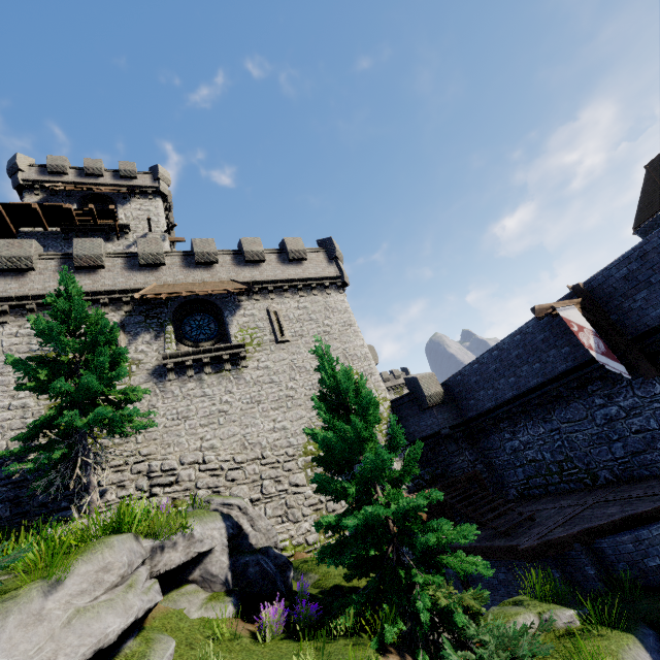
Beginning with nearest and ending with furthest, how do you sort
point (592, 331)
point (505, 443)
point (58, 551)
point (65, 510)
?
1. point (58, 551)
2. point (592, 331)
3. point (65, 510)
4. point (505, 443)

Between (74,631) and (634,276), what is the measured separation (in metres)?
16.9

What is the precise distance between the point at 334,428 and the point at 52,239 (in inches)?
1090

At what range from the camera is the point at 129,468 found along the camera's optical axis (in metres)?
13.6

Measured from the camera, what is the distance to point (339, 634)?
6980mm

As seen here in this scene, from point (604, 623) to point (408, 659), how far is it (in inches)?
157

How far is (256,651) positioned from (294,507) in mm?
8317

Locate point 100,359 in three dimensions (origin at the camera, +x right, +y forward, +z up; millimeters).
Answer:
(-7485, 10766, -959)

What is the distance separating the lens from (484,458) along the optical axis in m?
18.7

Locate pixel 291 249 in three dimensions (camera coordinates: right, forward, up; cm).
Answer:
(-267, 2277, 558)

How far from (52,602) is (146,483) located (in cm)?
936

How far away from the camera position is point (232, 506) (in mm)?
10688

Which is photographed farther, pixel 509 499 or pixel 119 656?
pixel 509 499

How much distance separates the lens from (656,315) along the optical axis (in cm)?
1102

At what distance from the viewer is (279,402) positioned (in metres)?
17.6

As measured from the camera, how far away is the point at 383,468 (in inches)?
329

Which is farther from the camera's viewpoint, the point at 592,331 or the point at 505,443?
the point at 505,443

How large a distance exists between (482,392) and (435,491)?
11.6 meters

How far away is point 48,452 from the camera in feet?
32.9

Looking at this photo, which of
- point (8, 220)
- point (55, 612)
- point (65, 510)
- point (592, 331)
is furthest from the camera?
point (8, 220)

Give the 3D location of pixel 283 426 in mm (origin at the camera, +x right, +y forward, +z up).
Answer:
(-2411, 16953, -4953)

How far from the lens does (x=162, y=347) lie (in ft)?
56.5

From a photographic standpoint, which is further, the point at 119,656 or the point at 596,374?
the point at 596,374
